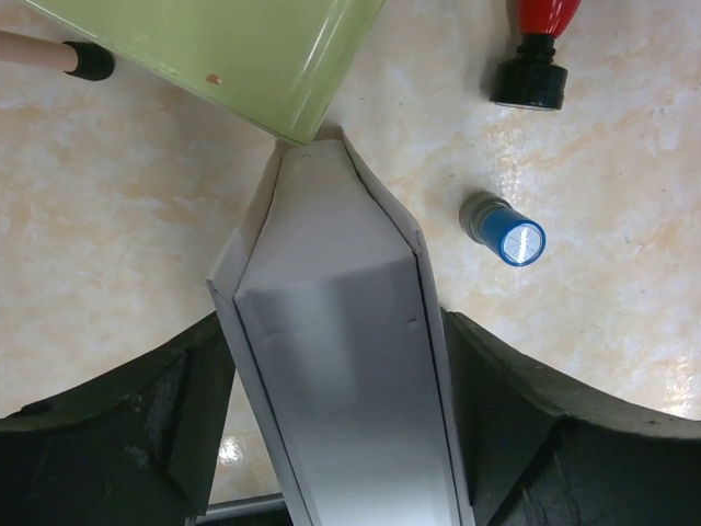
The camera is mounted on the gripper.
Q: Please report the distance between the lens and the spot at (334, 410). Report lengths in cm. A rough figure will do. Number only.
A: 11
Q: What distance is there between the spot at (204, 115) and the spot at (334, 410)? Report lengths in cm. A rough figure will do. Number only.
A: 23
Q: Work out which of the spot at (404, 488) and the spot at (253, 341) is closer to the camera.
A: spot at (253, 341)
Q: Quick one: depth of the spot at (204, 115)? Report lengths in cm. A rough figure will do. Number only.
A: 29
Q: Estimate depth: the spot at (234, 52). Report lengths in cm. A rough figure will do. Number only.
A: 11
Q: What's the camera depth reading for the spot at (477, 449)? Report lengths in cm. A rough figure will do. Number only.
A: 11
